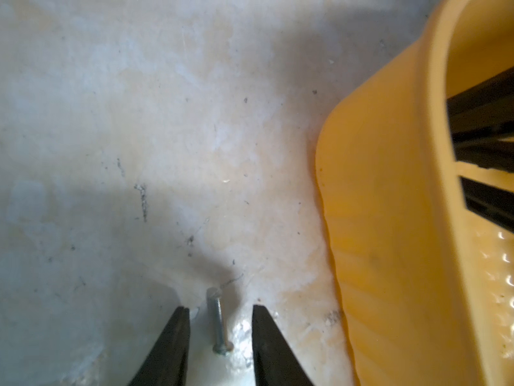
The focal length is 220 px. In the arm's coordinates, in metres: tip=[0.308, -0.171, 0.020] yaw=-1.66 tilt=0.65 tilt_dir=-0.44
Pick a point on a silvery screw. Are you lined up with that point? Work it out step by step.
Silvery screw: at (218, 322)
Going straight down, the gripper lands at: (224, 308)
Offset right in the picture: about -0.003 m
Offset up in the picture: about -0.005 m
Picture right, in the arm's axes = (cos(yaw), sin(yaw)) = (cos(-1.66), sin(-1.66)) = (-0.089, -0.996)
Picture up, in the arm's axes = (-sin(yaw), cos(yaw)) = (0.996, -0.089)
Move = offset right * picture right + offset up * picture up = -0.003 * (-0.089, -0.996) + (-0.005) * (0.996, -0.089) = (-0.005, 0.003) m
Goal = tip + move = (0.308, -0.171) + (-0.005, 0.003) = (0.303, -0.168) m
Distance to move = sqrt((-0.005)^2 + 0.003^2) = 0.006 m
Lined up (within 0.02 m)? 0.006 < 0.02, so yes
